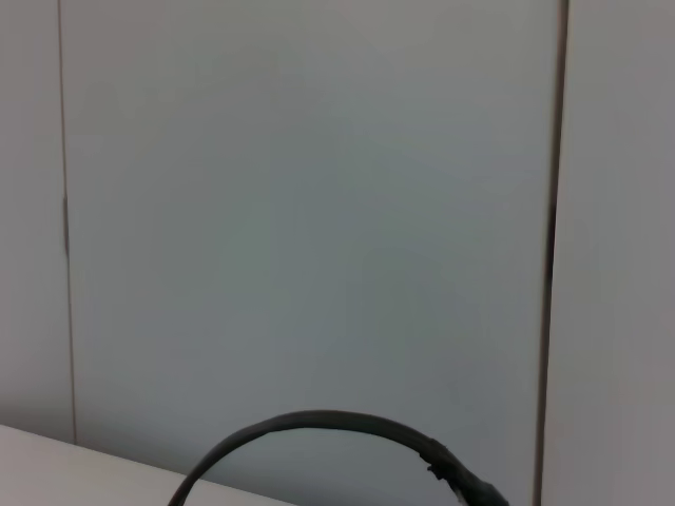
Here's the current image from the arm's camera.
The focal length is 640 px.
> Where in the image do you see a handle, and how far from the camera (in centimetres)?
(317, 423), 45.2 centimeters
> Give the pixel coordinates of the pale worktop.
(42, 464)
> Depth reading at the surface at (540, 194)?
The surface at (540, 194) is at a depth of 36.6 centimeters.
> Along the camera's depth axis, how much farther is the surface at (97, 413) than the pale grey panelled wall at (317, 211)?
The surface at (97, 413) sits deeper in the scene than the pale grey panelled wall at (317, 211), by 11.9 centimeters.
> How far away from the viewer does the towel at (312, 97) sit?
I can't tell, because I don't see any towel.
